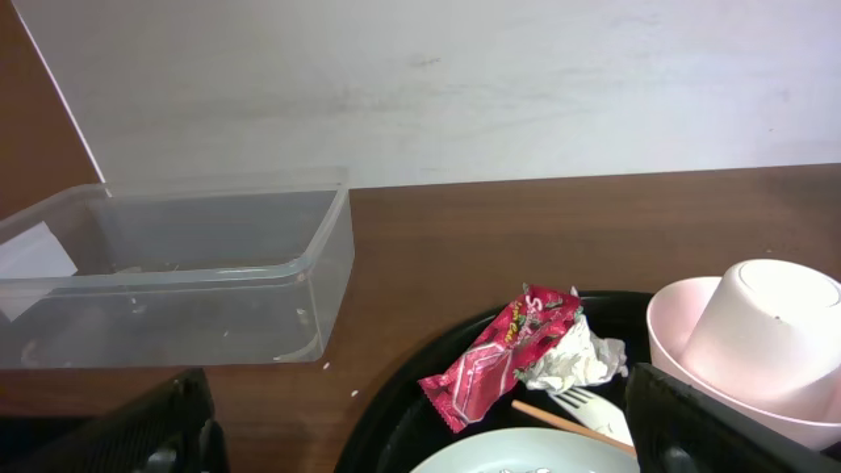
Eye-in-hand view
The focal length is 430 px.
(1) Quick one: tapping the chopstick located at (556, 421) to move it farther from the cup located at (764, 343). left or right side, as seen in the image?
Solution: right
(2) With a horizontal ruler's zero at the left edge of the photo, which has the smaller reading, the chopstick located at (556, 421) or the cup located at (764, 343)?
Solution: the chopstick
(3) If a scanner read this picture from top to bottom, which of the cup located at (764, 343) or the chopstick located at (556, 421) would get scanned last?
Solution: the chopstick
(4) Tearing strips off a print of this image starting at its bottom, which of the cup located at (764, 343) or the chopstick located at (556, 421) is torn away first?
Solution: the chopstick
